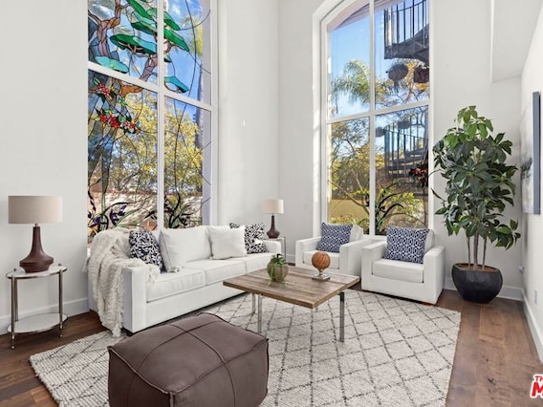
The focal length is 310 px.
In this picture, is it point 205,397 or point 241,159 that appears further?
point 241,159

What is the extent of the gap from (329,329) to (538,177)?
2.10m

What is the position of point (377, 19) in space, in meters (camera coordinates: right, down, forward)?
(1.69, -2.94, 4.91)

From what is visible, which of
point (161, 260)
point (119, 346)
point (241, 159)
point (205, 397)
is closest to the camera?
point (205, 397)

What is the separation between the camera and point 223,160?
16.0 ft

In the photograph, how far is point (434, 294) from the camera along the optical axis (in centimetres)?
330

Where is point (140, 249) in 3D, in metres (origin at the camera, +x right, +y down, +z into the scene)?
(-1.29, 0.46, 3.01)

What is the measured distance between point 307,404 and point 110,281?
199 centimetres

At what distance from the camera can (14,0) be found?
2709mm

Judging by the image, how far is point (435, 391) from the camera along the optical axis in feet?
6.03

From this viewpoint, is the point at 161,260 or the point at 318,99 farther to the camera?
the point at 318,99

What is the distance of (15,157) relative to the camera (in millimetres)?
2717

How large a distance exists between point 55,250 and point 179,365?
7.53 feet

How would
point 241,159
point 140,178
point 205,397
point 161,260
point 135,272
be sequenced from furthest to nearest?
point 241,159, point 140,178, point 161,260, point 135,272, point 205,397

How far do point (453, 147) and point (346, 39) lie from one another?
295 cm

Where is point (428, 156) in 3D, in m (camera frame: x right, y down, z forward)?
(2.19, -0.66, 4.28)

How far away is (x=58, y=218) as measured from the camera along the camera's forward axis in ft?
8.59

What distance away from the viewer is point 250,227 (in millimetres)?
4265

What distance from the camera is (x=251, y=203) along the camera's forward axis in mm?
5308

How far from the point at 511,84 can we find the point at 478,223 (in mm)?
1737

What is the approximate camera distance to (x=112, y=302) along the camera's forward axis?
104 inches

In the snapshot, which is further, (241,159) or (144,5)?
(241,159)

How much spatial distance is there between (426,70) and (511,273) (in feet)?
9.49
